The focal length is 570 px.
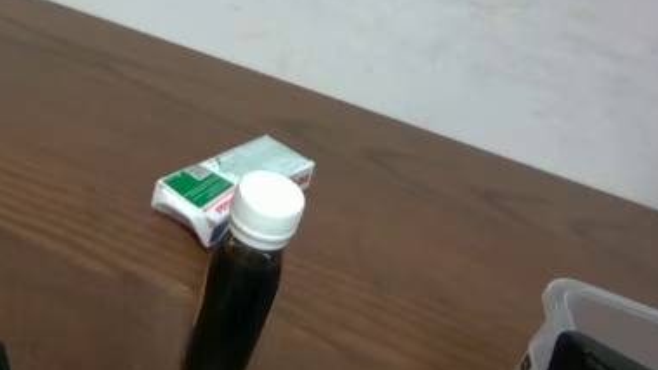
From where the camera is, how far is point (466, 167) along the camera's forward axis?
0.589 m

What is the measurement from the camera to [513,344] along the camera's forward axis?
0.391m

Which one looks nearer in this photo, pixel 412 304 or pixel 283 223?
pixel 283 223

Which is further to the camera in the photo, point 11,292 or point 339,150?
point 339,150

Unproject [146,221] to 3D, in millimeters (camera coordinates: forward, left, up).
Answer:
(360, 120, -24)

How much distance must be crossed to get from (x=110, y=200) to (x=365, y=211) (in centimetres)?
20.0

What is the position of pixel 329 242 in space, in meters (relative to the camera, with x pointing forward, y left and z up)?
(0.411, 0.001, -0.041)

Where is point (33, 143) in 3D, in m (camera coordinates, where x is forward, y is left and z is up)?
(0.384, 0.213, 0.030)

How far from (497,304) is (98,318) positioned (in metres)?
0.276

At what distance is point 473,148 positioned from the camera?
2.089 ft

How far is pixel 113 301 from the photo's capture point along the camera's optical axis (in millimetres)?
300

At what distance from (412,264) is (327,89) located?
0.261m

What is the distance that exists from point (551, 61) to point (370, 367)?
0.393m

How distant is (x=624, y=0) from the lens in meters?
0.548

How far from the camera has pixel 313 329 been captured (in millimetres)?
338

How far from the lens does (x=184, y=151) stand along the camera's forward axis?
0.442 m

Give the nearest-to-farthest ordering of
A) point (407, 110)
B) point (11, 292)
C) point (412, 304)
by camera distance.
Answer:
point (11, 292) → point (412, 304) → point (407, 110)

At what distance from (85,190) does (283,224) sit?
19.6 cm

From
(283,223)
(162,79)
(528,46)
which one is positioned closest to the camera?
(283,223)

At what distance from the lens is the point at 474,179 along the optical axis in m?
0.573

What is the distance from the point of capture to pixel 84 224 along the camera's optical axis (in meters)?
0.339

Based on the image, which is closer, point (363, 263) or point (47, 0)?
point (363, 263)

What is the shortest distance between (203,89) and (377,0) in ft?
0.637
